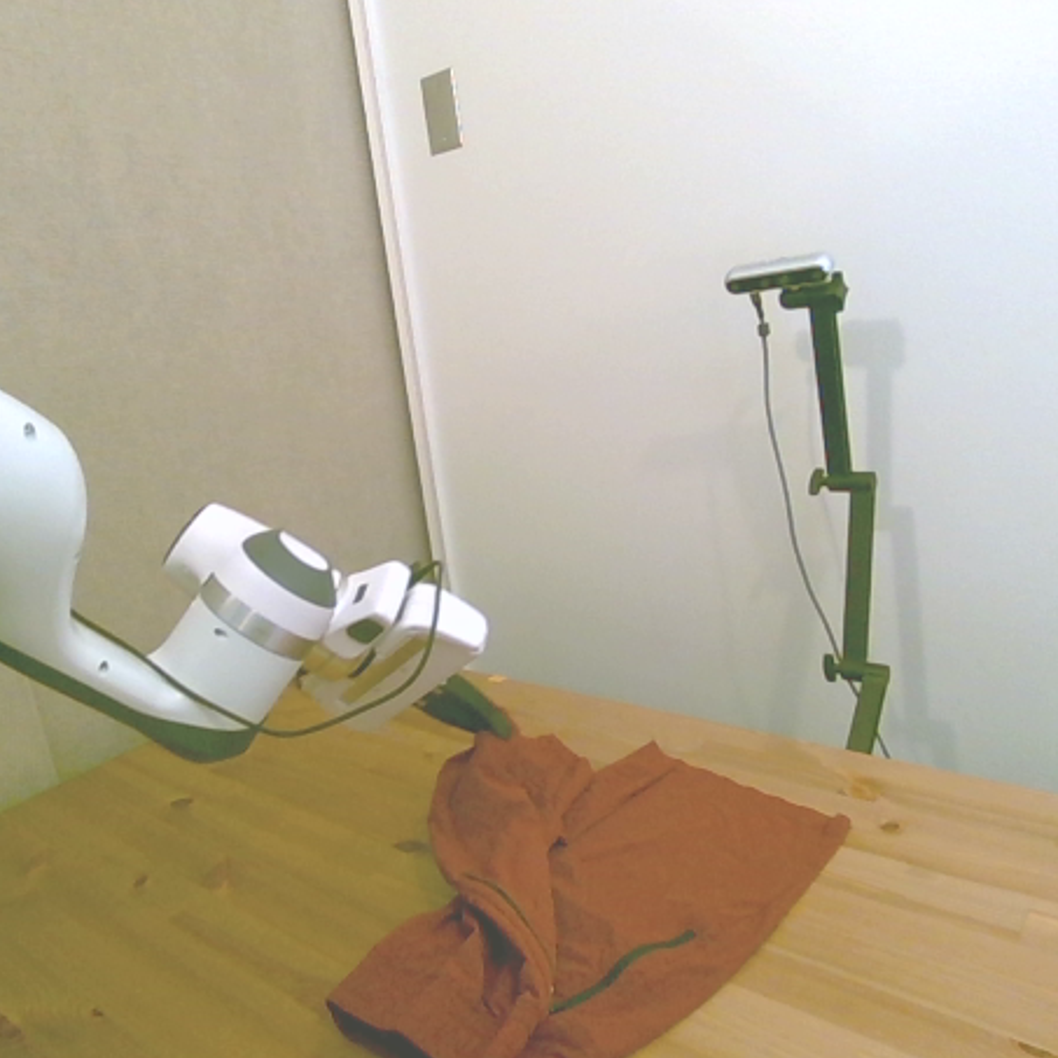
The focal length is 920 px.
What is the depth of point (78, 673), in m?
0.595
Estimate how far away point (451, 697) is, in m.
0.836
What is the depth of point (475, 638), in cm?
76.8
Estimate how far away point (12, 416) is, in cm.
50.3
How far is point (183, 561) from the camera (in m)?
0.727
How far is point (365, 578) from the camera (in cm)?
79.6
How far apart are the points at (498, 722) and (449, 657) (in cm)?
11.1
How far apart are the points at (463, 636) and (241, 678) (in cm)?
18.6
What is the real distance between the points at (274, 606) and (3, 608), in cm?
18.0
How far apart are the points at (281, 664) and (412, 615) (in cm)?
12.2
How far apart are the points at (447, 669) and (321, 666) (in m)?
0.107
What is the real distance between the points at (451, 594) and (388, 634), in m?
0.063
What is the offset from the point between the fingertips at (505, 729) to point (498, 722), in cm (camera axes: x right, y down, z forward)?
-0.7, -0.9, -1.5
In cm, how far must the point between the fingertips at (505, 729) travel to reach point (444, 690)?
8.4
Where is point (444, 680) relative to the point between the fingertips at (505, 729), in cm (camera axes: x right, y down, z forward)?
-5.5, -5.4, -5.0
